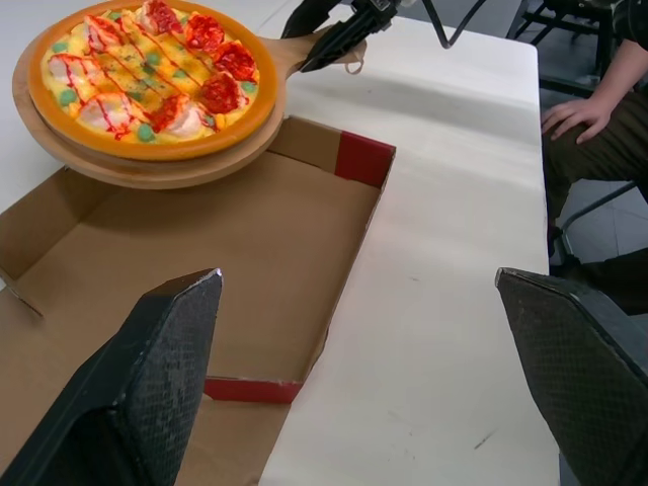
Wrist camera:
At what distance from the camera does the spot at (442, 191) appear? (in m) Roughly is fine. 0.36 m
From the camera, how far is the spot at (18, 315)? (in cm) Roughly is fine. 25 cm
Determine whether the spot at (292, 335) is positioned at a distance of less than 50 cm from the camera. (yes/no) Yes
